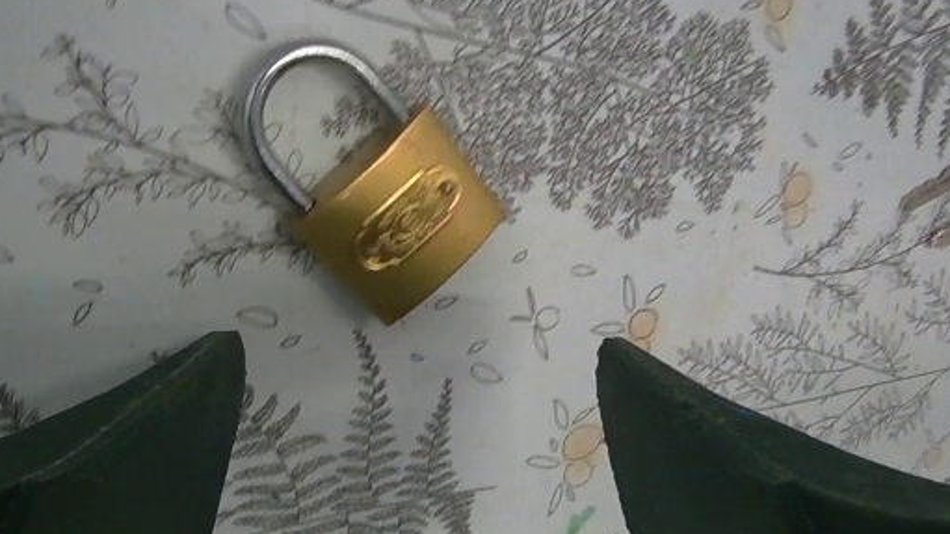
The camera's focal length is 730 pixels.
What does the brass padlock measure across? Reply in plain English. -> About 36 millimeters, judging by the image.
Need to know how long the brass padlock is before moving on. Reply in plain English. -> around 56 millimeters
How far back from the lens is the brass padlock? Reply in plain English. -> It's about 146 millimeters away.
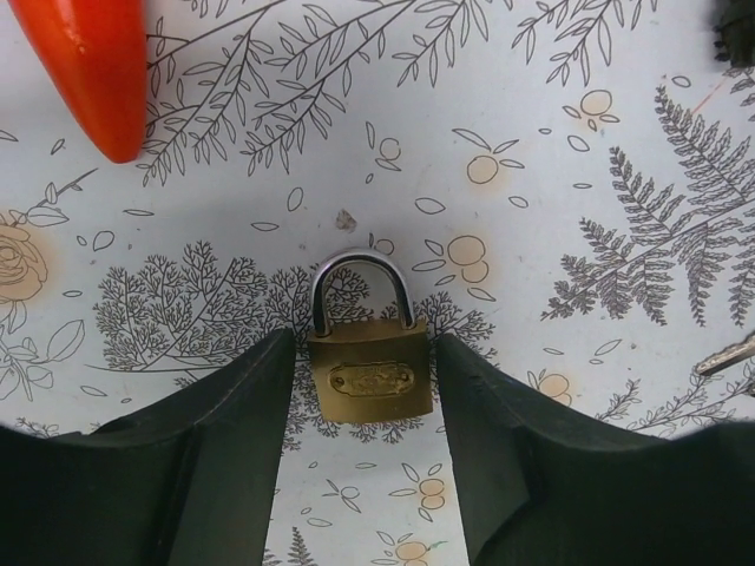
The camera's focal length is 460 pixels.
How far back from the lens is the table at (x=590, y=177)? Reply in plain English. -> It's about 130 millimeters away.
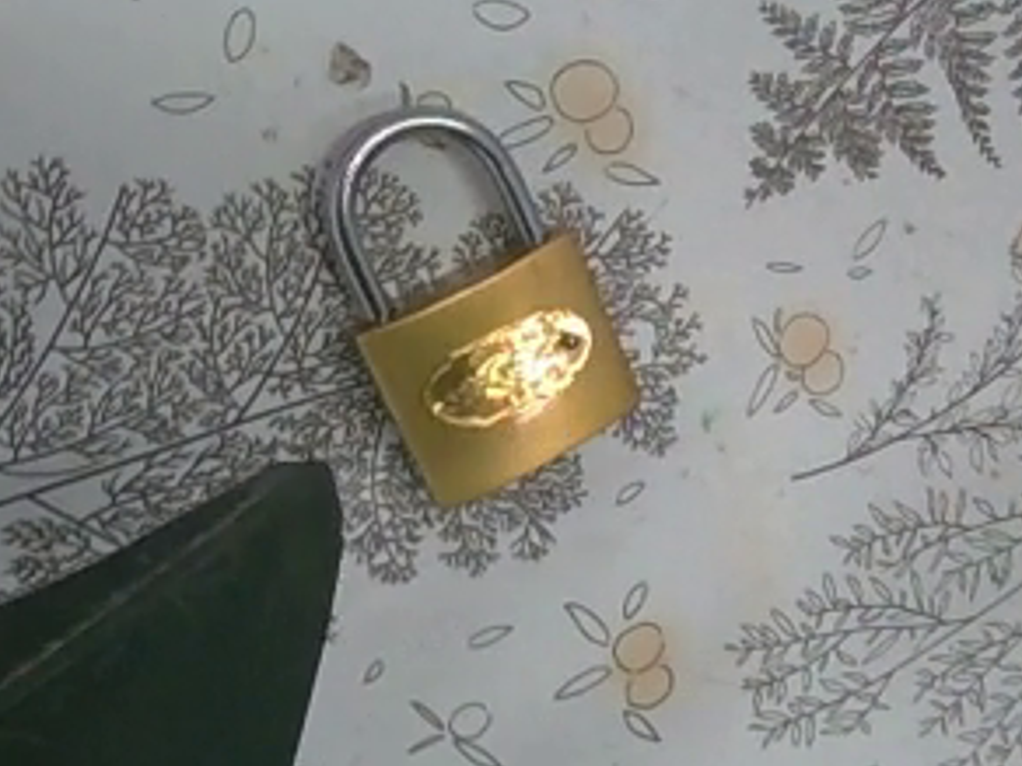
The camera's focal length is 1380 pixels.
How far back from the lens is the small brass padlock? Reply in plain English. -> It's about 206 millimeters away.
